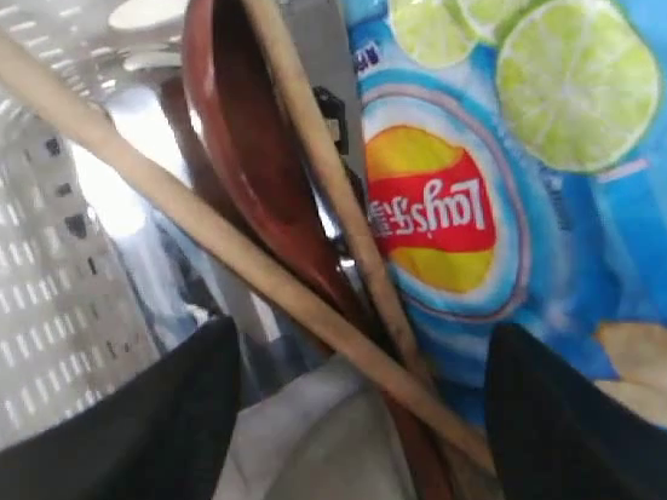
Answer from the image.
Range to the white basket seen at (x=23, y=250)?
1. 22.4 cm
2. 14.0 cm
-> 2.
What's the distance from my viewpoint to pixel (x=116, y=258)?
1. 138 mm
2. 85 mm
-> 1.
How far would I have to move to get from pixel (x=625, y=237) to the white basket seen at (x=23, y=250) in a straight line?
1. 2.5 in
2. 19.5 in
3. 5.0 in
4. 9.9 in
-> 3.
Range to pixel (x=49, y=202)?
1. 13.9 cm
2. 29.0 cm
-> 1.
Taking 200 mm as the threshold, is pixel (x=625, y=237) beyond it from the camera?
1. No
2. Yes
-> 1.
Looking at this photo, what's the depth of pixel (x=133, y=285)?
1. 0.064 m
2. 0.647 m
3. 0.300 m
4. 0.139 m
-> 4.
